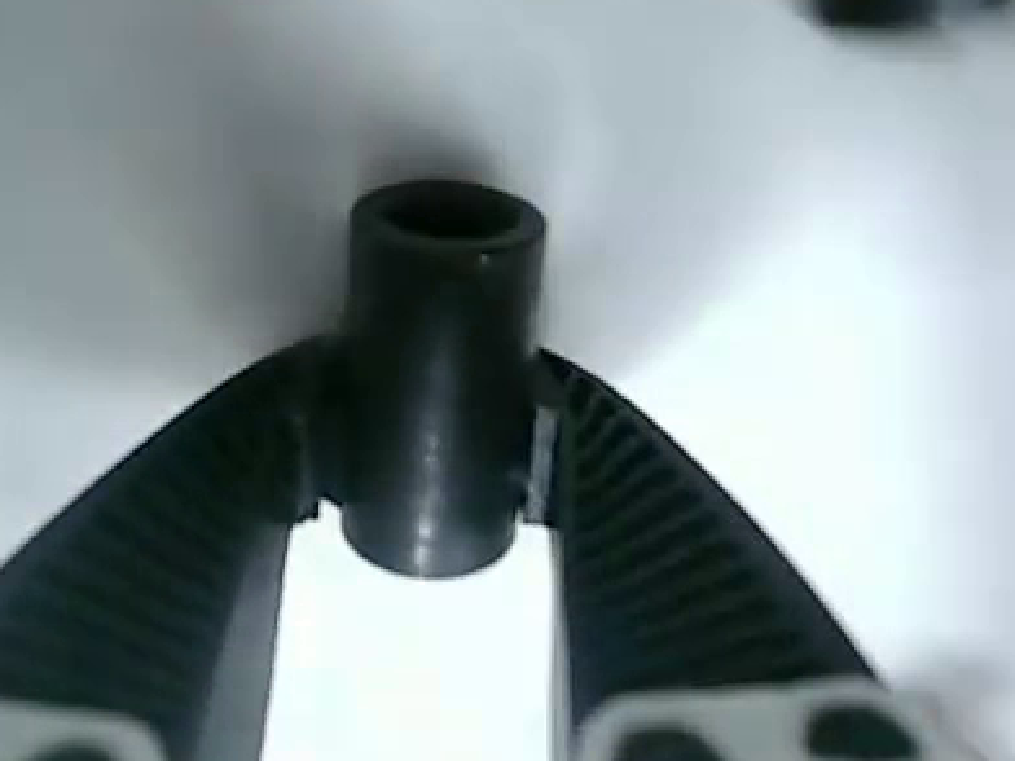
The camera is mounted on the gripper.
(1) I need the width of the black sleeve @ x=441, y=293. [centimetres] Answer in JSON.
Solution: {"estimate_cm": 2.0}
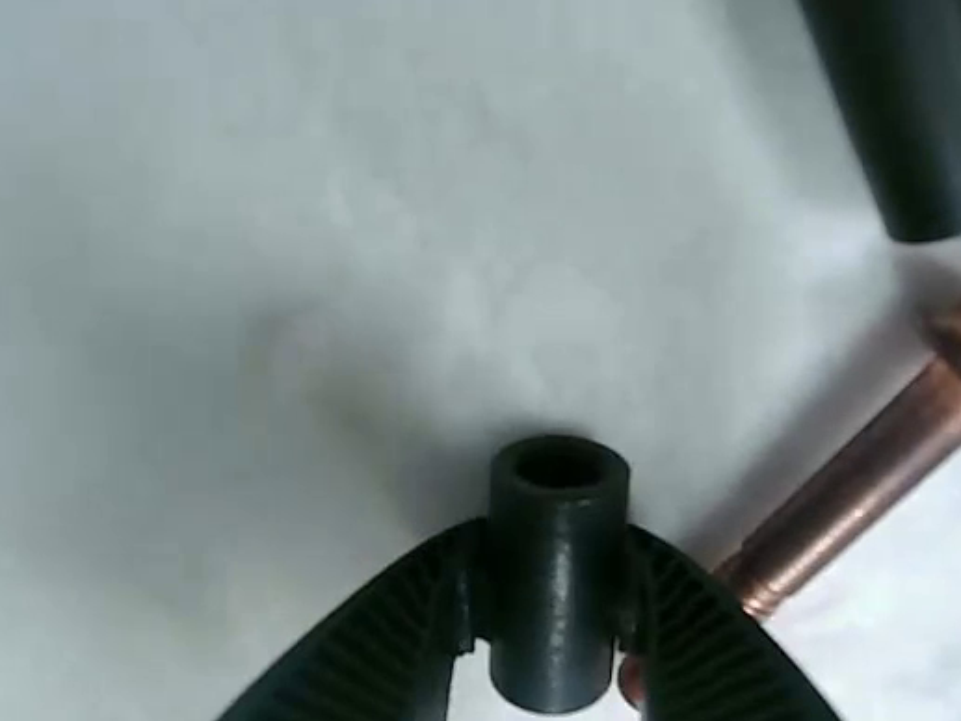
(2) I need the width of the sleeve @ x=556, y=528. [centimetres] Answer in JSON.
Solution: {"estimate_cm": 2.1}
